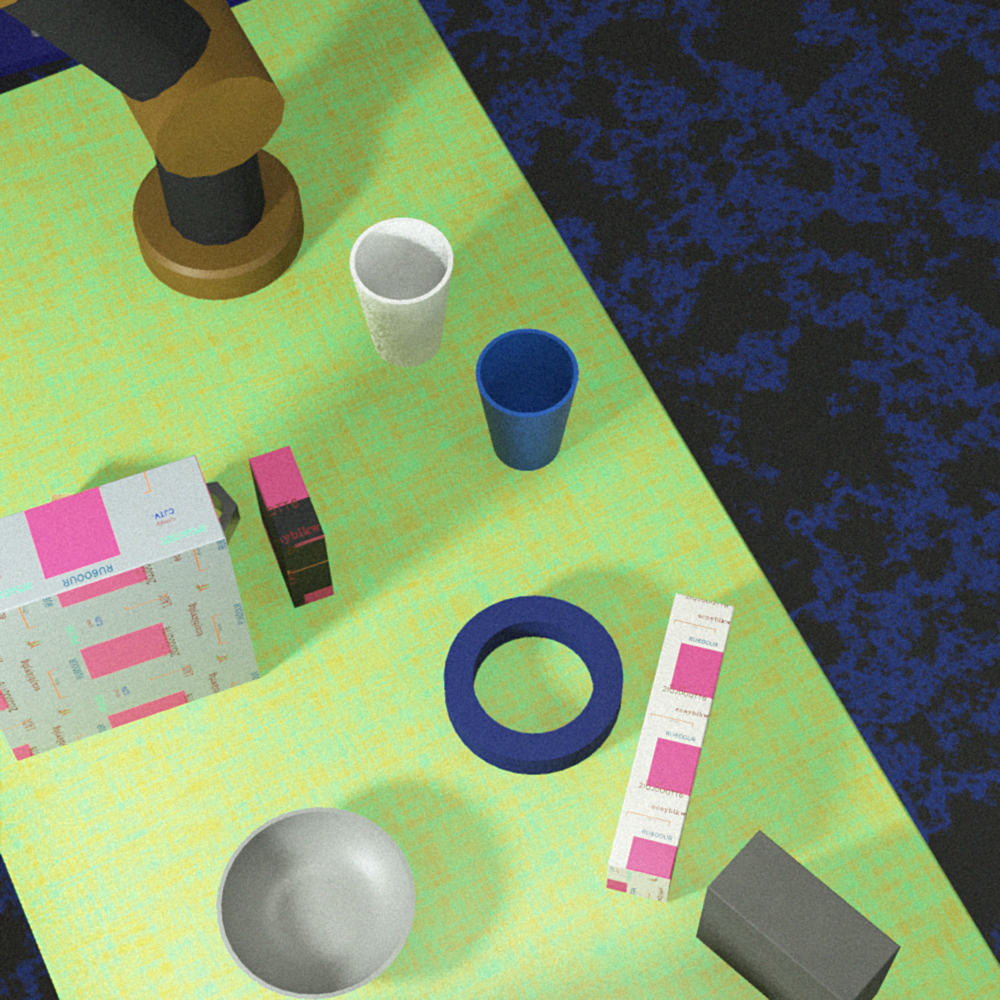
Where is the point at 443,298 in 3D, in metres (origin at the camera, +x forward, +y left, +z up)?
(1.497, 0.037, 0.132)

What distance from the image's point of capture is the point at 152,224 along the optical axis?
1.574 m

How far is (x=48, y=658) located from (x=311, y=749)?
190 mm

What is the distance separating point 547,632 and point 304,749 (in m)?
0.171

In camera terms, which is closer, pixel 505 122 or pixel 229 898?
pixel 229 898

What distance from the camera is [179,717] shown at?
144.0cm

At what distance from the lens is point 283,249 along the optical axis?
1570mm

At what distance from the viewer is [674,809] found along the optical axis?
53.59 inches

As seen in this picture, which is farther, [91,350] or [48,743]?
[91,350]

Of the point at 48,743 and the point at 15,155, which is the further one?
the point at 15,155

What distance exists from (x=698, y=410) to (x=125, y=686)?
4.147ft

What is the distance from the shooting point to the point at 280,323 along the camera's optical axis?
62.08 inches

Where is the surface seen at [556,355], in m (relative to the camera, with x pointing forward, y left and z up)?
(1.475, -0.037, 0.093)

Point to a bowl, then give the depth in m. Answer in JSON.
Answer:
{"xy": [315, 903], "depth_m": 1.378}

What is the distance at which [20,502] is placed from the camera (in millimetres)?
1513

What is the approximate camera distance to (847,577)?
2454mm

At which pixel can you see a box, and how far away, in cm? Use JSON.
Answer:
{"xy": [791, 930], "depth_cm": 127.5}

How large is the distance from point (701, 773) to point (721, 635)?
0.087m

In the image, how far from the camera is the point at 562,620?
144.3 cm
